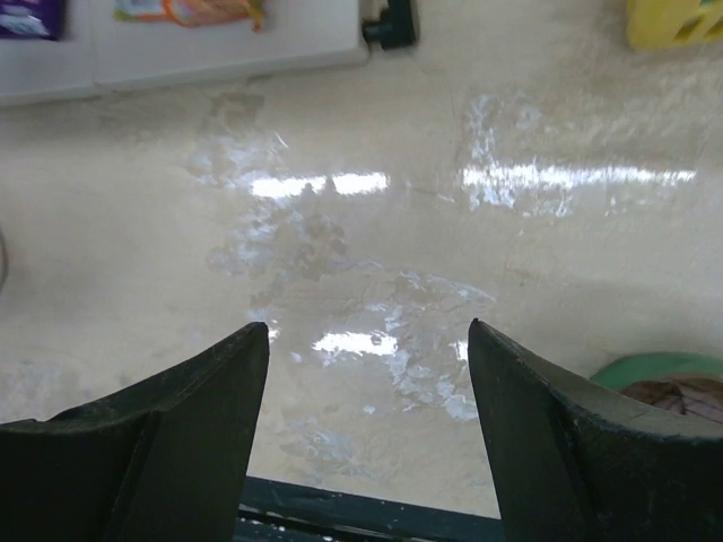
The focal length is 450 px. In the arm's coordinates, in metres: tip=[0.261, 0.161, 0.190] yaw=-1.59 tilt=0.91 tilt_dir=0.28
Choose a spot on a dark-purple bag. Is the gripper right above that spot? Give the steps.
Dark-purple bag: at (43, 17)
Where the gripper would land: (455, 300)
Offset right in the picture ≈ -0.310 m
Offset up in the picture ≈ 0.217 m
Picture right, in the arm's axes = (cos(yaw), sin(yaw)) = (cos(-1.59), sin(-1.59)) = (-0.019, -1.000)
Picture up, in the arm's axes = (-sin(yaw), cos(yaw)) = (1.000, -0.019)
Move = offset right × picture right + offset up × picture up = -0.310 × (-0.019, -1.000) + 0.217 × (1.000, -0.019) = (0.223, 0.306) m
Goal = tip + move = (0.261, 0.161) + (0.223, 0.306) = (0.484, 0.467) m
Length of the move = √(0.223² + 0.306²) = 0.379 m
Lined up (within 0.02 m)? 0.379 ≥ 0.02, so no
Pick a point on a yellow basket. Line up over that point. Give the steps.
Yellow basket: at (659, 23)
Where the gripper would land: (455, 300)
Offset right in the picture ≈ 0.107 m
Offset up in the picture ≈ 0.140 m
Picture right, in the arm's axes = (cos(yaw), sin(yaw)) = (cos(-1.59), sin(-1.59)) = (-0.019, -1.000)
Picture up, in the arm's axes = (-sin(yaw), cos(yaw)) = (1.000, -0.019)
Move = offset right × picture right + offset up × picture up = 0.107 × (-0.019, -1.000) + 0.140 × (1.000, -0.019) = (0.138, -0.110) m
Goal = tip + move = (0.261, 0.161) + (0.138, -0.110) = (0.399, 0.051) m
Length of the move = √(0.138² + (-0.110)²) = 0.176 m
Lined up to begin with (within 0.02 m)? 0.176 ≥ 0.02, so no
